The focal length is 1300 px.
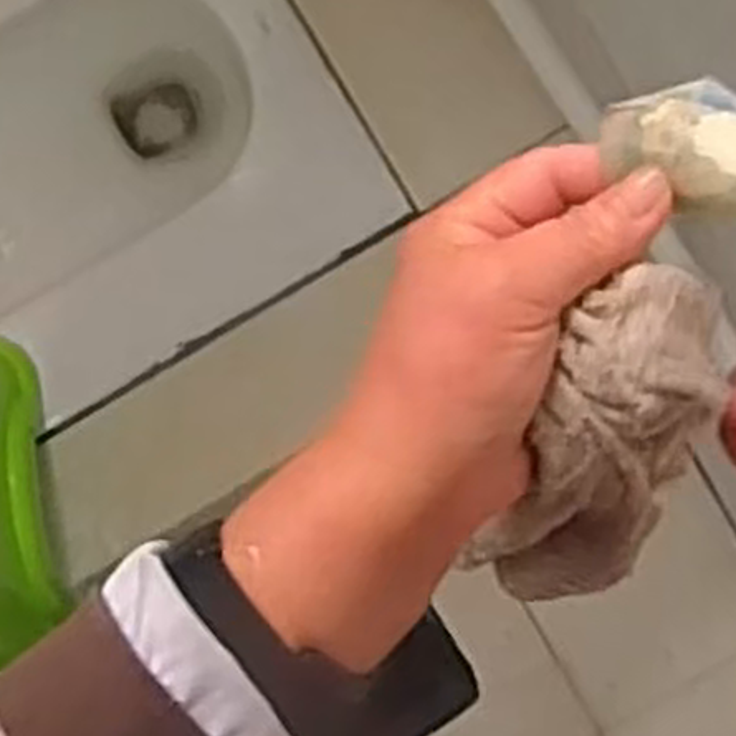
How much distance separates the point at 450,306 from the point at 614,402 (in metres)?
0.051

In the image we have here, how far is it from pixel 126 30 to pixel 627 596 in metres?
0.743

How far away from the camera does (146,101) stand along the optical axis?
132.7 cm

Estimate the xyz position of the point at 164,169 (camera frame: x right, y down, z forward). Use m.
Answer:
(-0.196, -0.191, 1.241)

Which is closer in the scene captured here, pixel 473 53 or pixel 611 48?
pixel 611 48

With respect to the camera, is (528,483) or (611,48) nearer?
(528,483)

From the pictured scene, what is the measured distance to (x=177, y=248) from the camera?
1173 mm

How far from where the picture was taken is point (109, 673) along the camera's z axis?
33.9 cm

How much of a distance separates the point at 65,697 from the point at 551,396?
0.505 ft

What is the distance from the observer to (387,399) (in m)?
0.358

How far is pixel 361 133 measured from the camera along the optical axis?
118.1 centimetres

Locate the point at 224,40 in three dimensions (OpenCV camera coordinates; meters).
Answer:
(-0.132, -0.299, 1.182)

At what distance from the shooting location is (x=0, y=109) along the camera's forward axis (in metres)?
1.166

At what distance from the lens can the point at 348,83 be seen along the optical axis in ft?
3.844

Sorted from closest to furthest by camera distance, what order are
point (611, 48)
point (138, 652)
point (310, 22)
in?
point (138, 652), point (611, 48), point (310, 22)

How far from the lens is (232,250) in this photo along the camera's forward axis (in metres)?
1.191

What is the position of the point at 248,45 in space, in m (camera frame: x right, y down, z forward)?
(-0.107, -0.288, 1.160)

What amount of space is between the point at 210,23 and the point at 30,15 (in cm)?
16.1

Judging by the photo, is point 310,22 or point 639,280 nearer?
point 639,280

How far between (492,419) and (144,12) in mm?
922

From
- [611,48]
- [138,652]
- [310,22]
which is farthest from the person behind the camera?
[310,22]

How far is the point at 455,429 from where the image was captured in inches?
13.59

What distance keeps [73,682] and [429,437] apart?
0.114 meters
